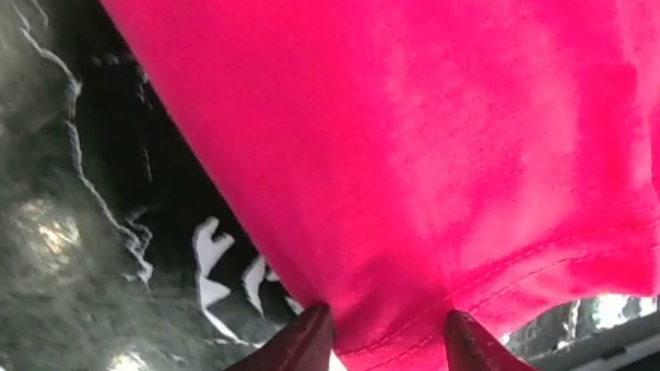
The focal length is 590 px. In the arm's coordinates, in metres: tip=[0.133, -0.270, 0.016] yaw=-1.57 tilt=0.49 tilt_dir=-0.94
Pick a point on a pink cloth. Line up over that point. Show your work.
Pink cloth: pixel (477, 99)
Spot straight below the gripper: (381, 323)
Error right in the picture ~ 0.021 m
Error up in the picture ~ 0.056 m
Picture right, in the arm's axes = (cos(yaw), sin(yaw)) = (cos(-1.57), sin(-1.57)) = (0.001, -1.000)
Picture up, in the arm's axes = (-sin(yaw), cos(yaw)) = (1.000, 0.001)
Move = error right * picture right + error up * picture up = 0.021 * (0.001, -1.000) + 0.056 * (1.000, 0.001) = (0.056, -0.021) m
Target = tip + move = (0.133, -0.270) + (0.056, -0.021) = (0.189, -0.291) m
Distance to move = sqrt(0.056**2 + (-0.021)**2) = 0.060 m
Lined up before the move (within 0.02 m)? 0.060 >= 0.02, so no
